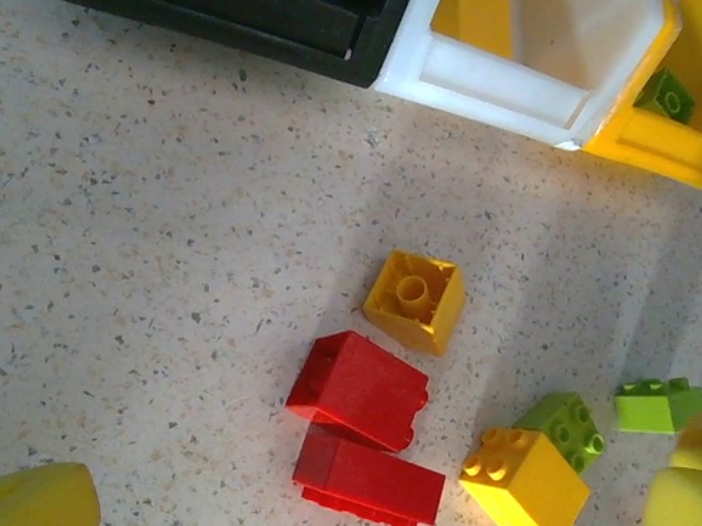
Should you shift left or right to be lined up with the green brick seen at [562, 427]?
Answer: That's right.
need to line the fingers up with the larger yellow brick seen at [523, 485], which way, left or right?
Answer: That's right.
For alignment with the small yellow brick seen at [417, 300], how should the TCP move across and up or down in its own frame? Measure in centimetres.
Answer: It's 2.0cm to the right and 3.6cm down in the gripper's frame.
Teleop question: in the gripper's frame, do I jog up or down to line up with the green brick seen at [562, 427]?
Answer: In the gripper's own frame, pointing straight at the green brick seen at [562, 427] requires the gripper to move down.
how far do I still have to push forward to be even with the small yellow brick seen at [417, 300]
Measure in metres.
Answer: Around 0.137m to go.
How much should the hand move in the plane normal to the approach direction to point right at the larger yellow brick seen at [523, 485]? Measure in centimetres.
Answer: Shift 6.4cm to the right and 10.2cm down.
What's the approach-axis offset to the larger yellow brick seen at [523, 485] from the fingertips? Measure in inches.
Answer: 4.0in along the approach axis.
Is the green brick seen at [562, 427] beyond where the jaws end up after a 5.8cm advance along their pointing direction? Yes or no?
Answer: yes
